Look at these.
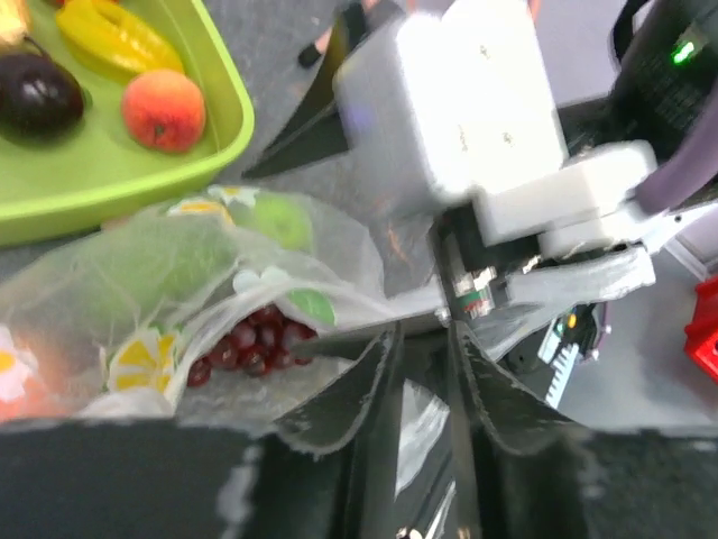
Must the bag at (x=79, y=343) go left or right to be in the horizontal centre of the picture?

Right.

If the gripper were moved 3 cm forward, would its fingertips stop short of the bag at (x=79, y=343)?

Yes.

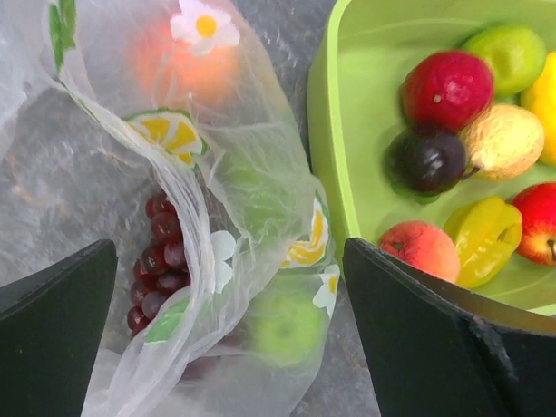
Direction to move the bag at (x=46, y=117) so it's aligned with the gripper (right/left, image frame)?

Right.

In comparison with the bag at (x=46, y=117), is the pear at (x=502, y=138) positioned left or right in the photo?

Right.

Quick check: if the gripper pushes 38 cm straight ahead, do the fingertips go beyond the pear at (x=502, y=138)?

Yes.

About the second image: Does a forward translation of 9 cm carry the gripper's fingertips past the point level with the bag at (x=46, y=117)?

No.

